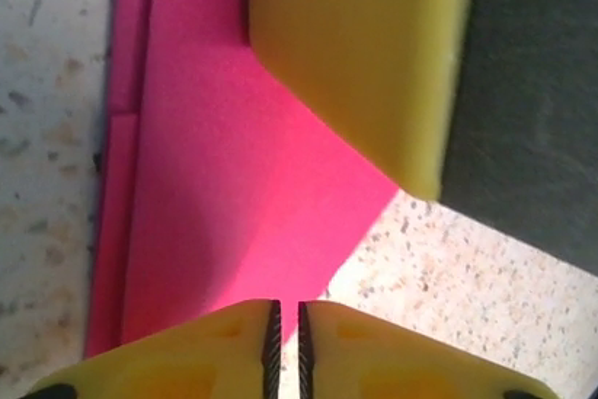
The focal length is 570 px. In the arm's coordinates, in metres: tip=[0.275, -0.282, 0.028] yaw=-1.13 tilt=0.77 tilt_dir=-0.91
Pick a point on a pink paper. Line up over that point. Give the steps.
Pink paper: at (248, 203)
Where the gripper would land: (226, 281)
Gap right in the picture ≈ 0.005 m
Gap up in the picture ≈ 0.014 m
Picture right, in the arm's axes = (cos(yaw), sin(yaw)) = (cos(-1.13), sin(-1.13)) = (0.427, -0.904)
Picture up, in the arm's axes = (-sin(yaw), cos(yaw)) = (0.904, 0.427)
Move = gap right × picture right + gap up × picture up = 0.005 × (0.427, -0.904) + 0.014 × (0.904, 0.427) = (0.015, 0.001) m
Goal = tip + move = (0.275, -0.282) + (0.015, 0.001) = (0.290, -0.281) m
Length of the move = √(0.015² + 0.001²) = 0.015 m
Lined up before the move (within 0.02 m)? 0.015 < 0.02, so yes
